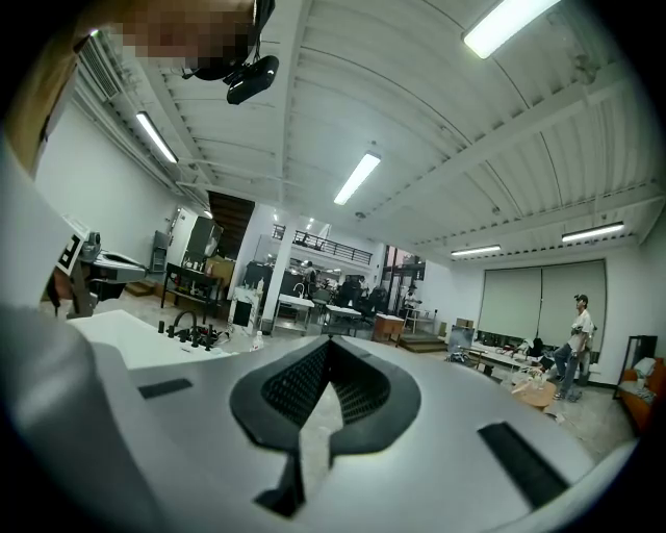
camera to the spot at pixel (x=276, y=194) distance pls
approximately 323 centimeters
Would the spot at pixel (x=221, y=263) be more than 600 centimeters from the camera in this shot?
no
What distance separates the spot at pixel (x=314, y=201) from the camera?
approximately 331 centimeters
